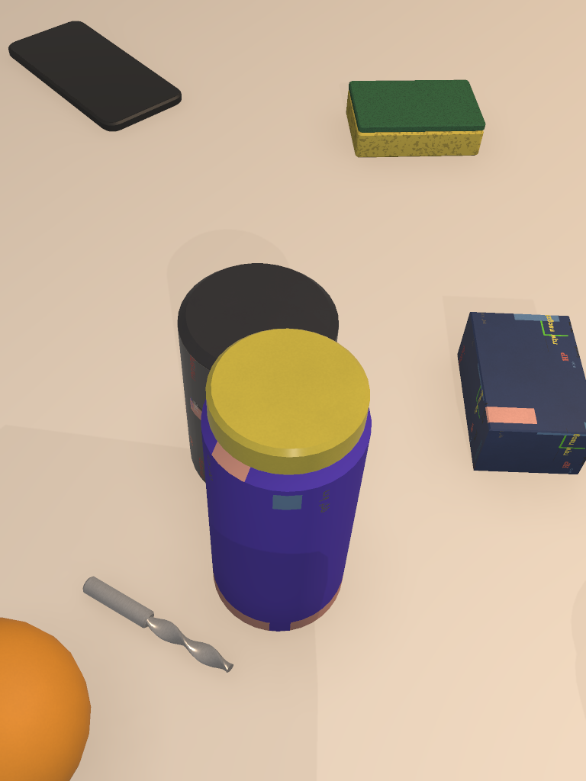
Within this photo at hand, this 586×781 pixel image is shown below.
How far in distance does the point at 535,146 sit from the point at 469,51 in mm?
147

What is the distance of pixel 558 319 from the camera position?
476mm

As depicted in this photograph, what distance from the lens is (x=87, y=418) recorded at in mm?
467

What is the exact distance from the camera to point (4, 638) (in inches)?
12.42

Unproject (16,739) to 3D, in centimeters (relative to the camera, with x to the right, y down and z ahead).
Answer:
(-9.9, 12.5, 29.3)

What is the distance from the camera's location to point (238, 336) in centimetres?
36.2

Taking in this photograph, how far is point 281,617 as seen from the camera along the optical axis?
37.4 cm

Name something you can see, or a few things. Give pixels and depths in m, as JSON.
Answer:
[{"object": "sponge", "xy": [413, 118], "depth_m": 0.617}, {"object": "jar", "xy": [283, 473], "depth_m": 0.284}]

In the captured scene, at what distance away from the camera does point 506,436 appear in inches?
16.86

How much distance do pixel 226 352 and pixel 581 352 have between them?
0.970 feet

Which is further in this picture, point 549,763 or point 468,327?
point 468,327

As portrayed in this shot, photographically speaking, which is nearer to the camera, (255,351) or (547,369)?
(255,351)

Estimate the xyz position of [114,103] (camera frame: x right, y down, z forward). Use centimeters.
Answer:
(-14.2, -22.9, 65.1)

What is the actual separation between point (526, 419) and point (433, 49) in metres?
0.448

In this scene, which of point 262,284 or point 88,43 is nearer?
point 262,284

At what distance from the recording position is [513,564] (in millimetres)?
420

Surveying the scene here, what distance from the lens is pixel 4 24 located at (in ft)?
2.416

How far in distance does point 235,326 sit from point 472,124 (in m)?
0.343
